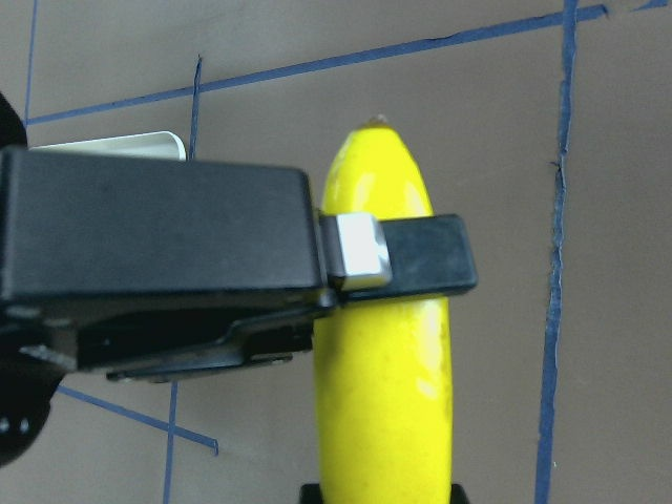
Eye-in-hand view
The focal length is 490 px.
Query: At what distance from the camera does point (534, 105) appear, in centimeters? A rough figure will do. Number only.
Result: 37
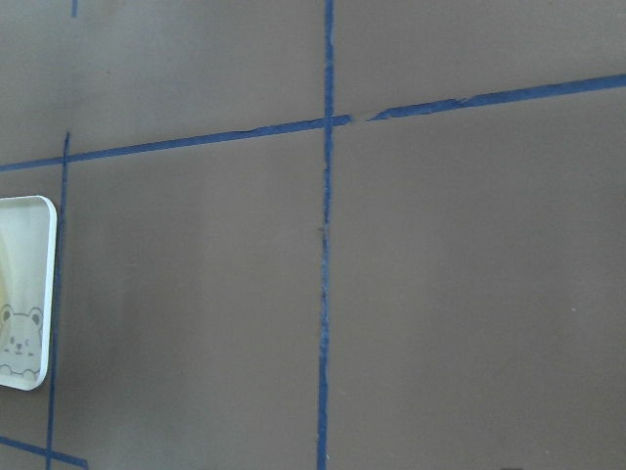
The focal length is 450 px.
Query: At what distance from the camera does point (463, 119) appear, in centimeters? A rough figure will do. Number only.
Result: 40
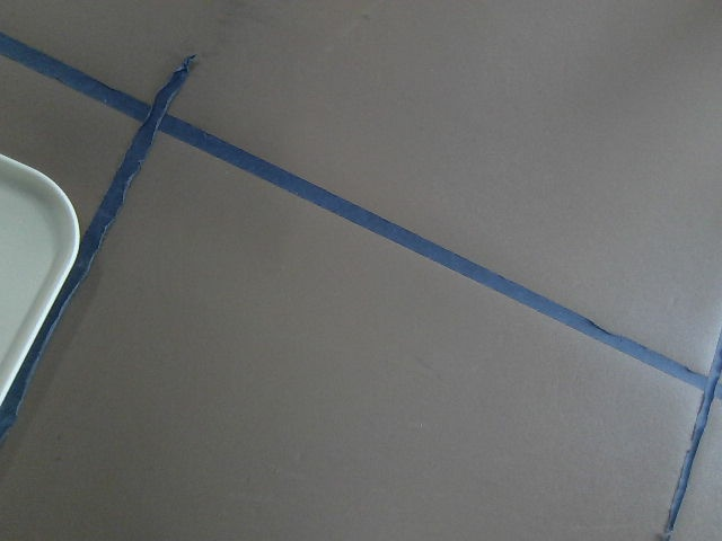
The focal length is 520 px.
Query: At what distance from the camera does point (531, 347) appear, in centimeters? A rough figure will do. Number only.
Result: 33
